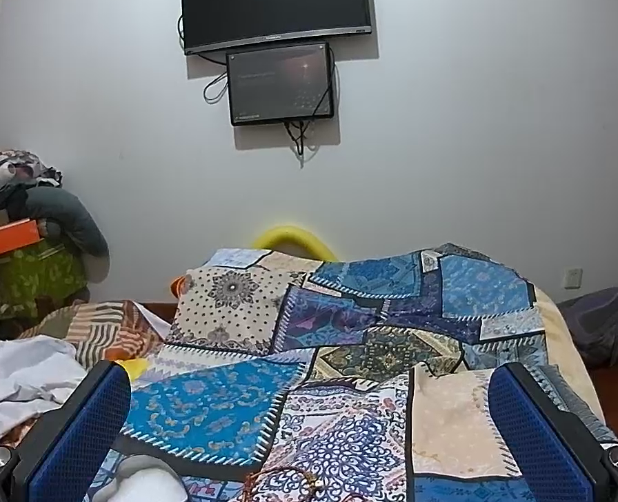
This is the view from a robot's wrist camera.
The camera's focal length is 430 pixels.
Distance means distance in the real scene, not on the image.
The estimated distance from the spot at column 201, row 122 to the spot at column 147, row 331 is 0.89 m.
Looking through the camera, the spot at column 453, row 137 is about 1.53 m away.
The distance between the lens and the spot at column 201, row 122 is 1.64 m.
